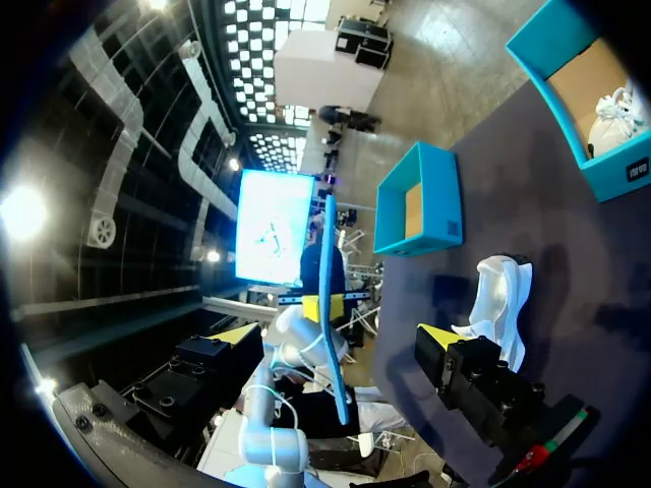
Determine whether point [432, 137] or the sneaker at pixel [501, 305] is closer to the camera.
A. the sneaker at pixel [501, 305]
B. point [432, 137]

A

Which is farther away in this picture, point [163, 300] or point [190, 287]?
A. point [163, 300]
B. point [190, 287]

B

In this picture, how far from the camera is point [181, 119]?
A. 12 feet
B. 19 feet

A

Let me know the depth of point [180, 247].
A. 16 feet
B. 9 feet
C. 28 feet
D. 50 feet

A

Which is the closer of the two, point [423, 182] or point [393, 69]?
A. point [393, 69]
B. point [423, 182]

B

